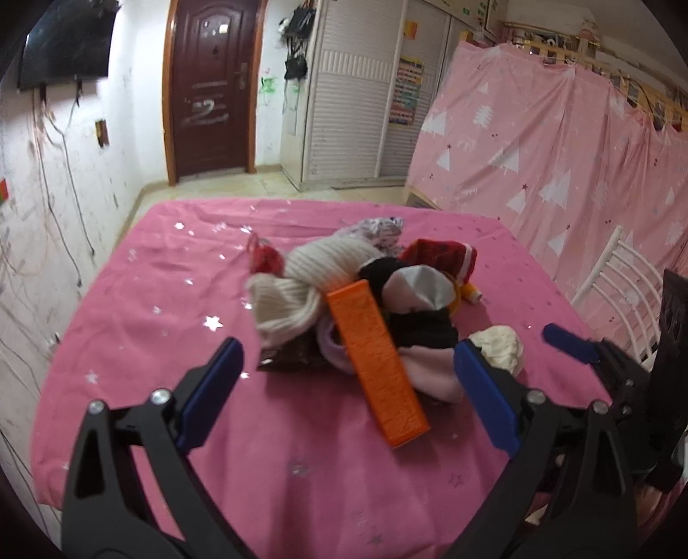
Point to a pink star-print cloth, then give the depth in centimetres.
column 193, row 275, 22 centimetres
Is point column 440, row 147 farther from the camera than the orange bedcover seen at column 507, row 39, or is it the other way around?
I'd need a view that shows the orange bedcover, and this one doesn't.
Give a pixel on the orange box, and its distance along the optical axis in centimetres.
column 376, row 361, 13 centimetres
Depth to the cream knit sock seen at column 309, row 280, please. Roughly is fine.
15 centimetres
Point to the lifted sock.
I can't see the lifted sock here.
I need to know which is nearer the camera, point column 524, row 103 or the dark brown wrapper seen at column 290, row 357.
The dark brown wrapper seen at column 290, row 357
